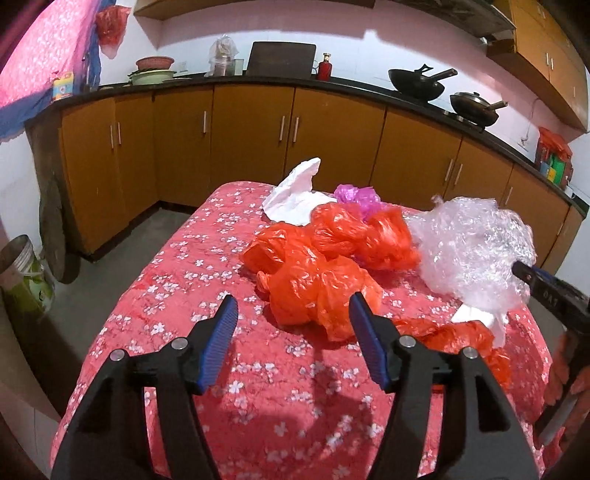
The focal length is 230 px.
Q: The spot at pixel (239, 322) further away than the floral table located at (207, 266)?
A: No.
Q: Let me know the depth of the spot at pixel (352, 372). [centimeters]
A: Roughly 14.8 cm.
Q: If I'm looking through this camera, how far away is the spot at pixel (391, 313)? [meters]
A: Roughly 0.202 m.
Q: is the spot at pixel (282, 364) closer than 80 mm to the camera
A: No.
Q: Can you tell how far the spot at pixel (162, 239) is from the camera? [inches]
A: Roughly 40.7 in.
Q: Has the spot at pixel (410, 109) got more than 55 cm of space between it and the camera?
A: Yes.
